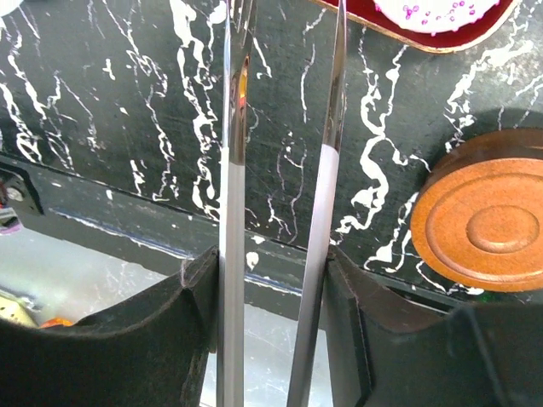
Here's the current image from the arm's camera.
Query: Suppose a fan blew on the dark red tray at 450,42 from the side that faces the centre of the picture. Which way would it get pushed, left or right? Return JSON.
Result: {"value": "right"}
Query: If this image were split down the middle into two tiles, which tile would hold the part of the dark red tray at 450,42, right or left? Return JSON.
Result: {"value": "right"}
